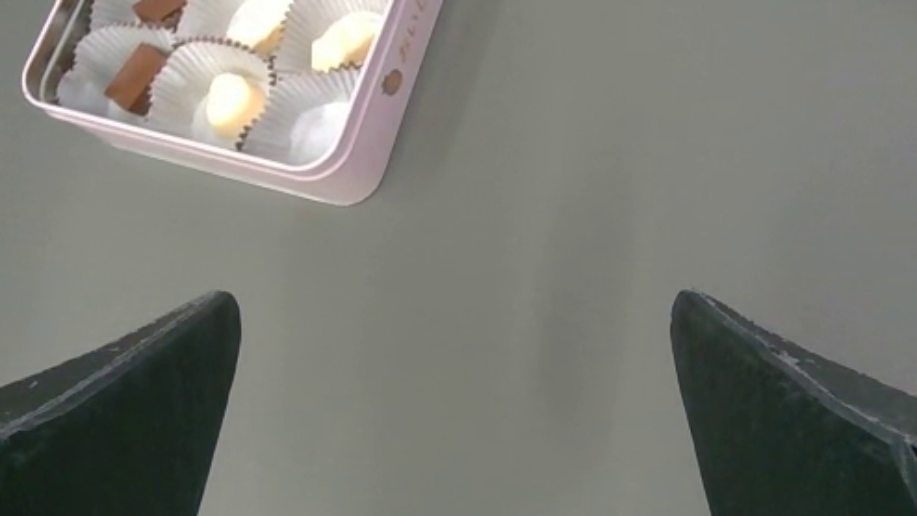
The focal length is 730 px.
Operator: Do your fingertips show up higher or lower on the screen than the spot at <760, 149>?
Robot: The fingertips are lower in the camera image.
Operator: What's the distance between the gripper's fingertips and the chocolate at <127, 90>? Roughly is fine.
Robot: 0.31 meters in a straight line.
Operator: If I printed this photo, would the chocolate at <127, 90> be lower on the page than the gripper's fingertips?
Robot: No.
